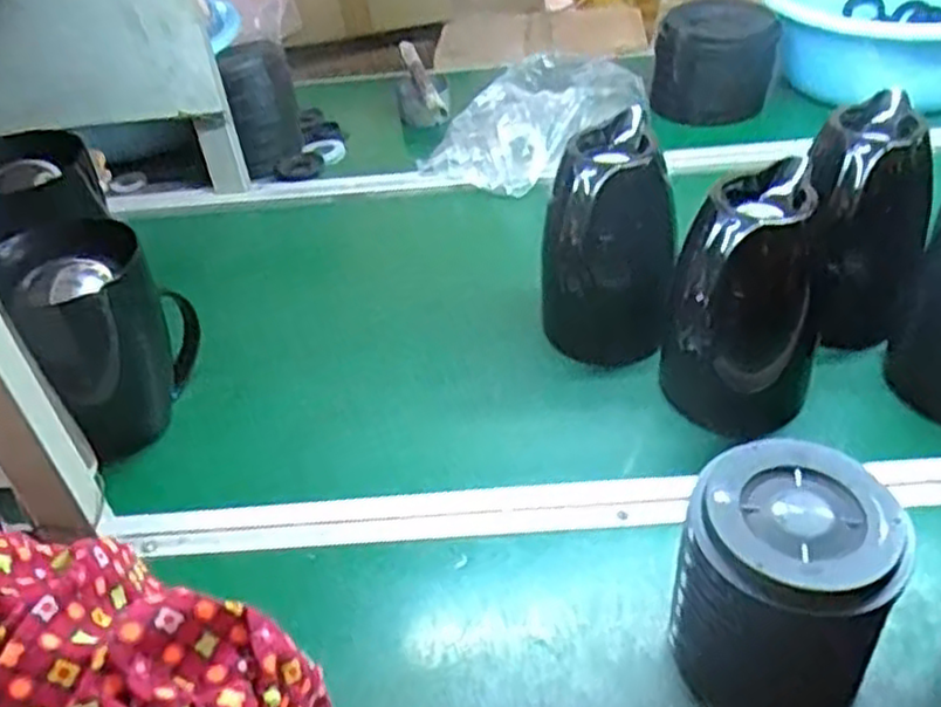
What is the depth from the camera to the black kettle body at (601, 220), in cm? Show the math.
Edge pixels: (617, 113), (617, 367)
True size across the line of sight ≈ 23.5 cm
Size in pixels = 367 - 113 = 254 px
Focal length ≈ 850 px
Distance from the camera = focal length × true size / size in pixels = 850 × 23.5 / 254 = 78.6 cm
